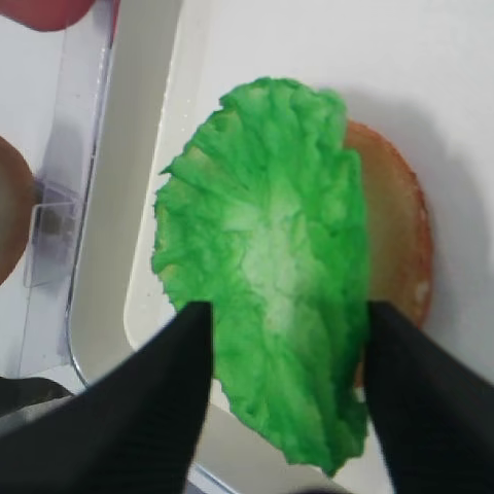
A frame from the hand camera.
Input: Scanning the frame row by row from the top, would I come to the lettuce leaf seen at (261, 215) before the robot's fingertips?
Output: Yep.
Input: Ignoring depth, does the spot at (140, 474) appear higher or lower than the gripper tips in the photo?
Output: In the photo, the spot at (140, 474) appears lower than the gripper tips.
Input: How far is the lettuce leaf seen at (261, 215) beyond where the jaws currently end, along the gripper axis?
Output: In the gripper's forward direction, the gap from the tips to the lettuce leaf seen at (261, 215) measures 11 mm.
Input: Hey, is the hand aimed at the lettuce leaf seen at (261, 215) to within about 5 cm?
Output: Yep.
